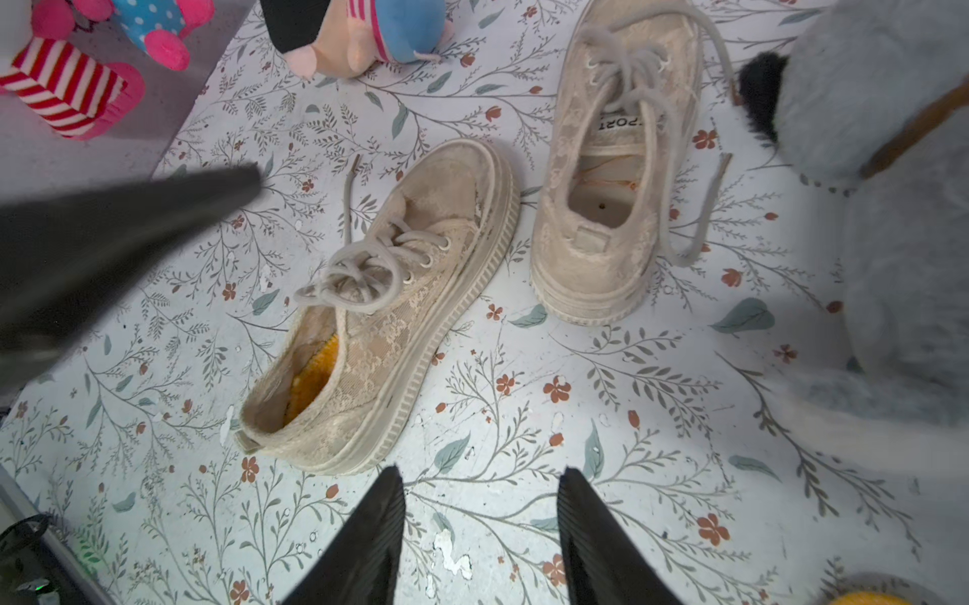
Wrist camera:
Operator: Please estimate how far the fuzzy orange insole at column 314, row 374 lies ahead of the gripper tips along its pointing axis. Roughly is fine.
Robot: 12cm.
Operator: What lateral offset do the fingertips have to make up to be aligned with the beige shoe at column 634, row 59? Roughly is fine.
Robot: Right by 9cm.
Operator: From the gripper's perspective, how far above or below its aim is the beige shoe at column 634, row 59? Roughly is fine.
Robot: Up by 11cm.
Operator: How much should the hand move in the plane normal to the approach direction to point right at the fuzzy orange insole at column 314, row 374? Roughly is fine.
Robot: Left by 11cm, then down by 6cm.
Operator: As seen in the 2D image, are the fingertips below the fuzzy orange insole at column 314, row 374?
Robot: Yes.
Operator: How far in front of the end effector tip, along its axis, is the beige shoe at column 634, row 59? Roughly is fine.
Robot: 17cm.
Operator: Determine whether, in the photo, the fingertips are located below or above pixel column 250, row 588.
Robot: Above.
